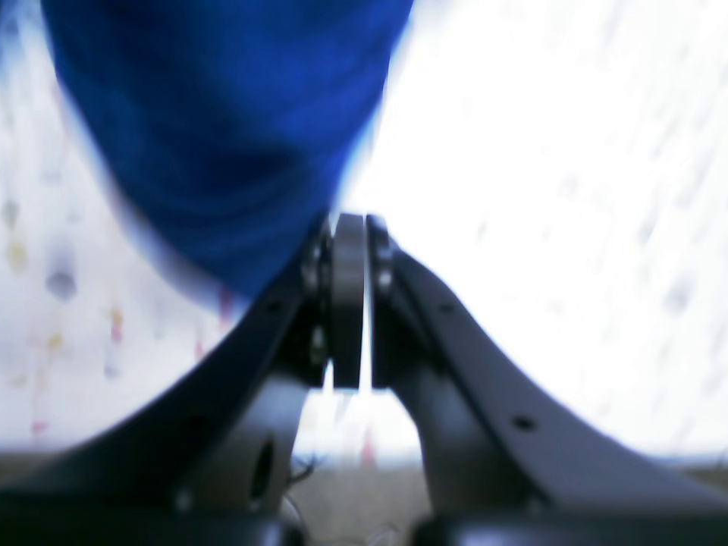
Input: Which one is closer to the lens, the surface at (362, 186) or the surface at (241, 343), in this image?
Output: surface at (241, 343)
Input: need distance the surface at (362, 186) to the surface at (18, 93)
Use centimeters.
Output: 15.2
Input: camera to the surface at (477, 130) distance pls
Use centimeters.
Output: 19.2
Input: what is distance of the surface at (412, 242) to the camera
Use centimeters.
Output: 19.8
